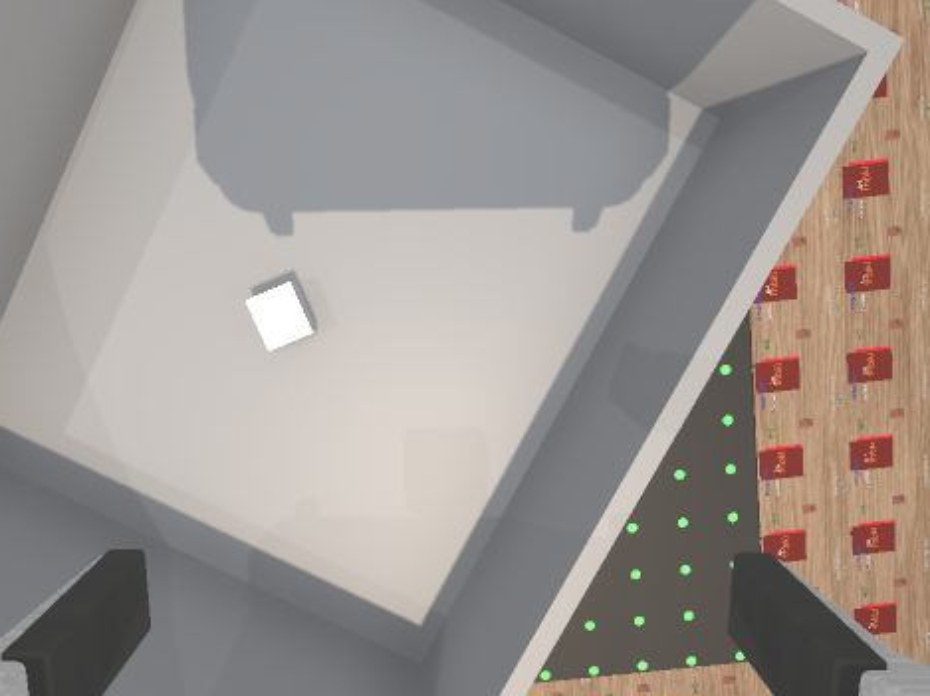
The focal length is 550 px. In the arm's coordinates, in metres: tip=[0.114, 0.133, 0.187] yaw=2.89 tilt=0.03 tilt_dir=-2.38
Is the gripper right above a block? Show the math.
Block: at (282, 316)
Going straight down, the gripper lands at: (429, 381)
Offset right in the image ≈ -0.064 m
Offset up in the image ≈ 0.032 m
Image right, in the arm's axes = (cos(yaw), sin(yaw)) = (cos(2.89), sin(2.89)) = (-0.969, 0.249)
Image up, in the arm's axes = (-sin(yaw), cos(yaw)) = (-0.249, -0.969)
Move = offset right · image right + offset up · image up = -0.064 · (-0.969, 0.249) + 0.032 · (-0.249, -0.969) = (0.054, -0.047) m
Goal = tip + move = (0.114, 0.133) + (0.054, -0.047) = (0.168, 0.086) m
Distance to move = √(0.054² + (-0.047)²) = 0.072 m
Lined up (within 0.02 m)? 0.072 ≥ 0.02, so no
